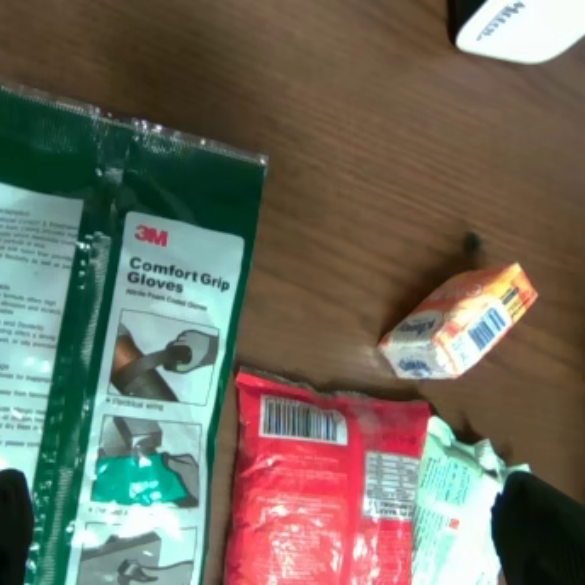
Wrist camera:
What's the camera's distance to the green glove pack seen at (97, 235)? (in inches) 10.0 inches
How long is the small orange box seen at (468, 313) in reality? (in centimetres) 8.6 centimetres
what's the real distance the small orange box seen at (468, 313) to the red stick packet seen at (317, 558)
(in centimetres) 14.1 centimetres
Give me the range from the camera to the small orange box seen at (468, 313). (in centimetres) 28.0 centimetres
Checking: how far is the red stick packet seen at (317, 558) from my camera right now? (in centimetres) 25.9 centimetres
